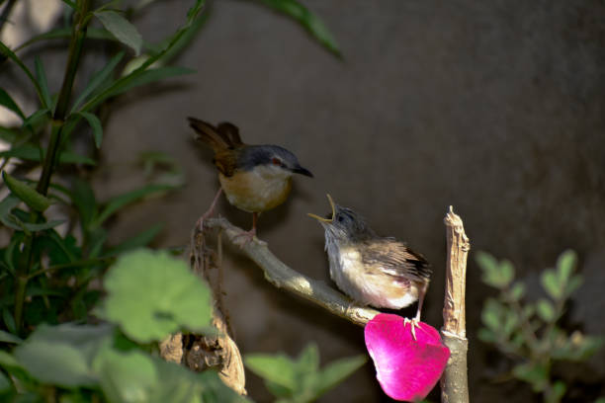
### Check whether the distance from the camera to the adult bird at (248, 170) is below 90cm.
yep

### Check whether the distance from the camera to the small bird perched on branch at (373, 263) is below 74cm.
yep

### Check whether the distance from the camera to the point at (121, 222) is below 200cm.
yep

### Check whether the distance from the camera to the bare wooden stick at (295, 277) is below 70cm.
yep

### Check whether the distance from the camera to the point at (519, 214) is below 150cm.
yep

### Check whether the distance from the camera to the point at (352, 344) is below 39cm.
nope

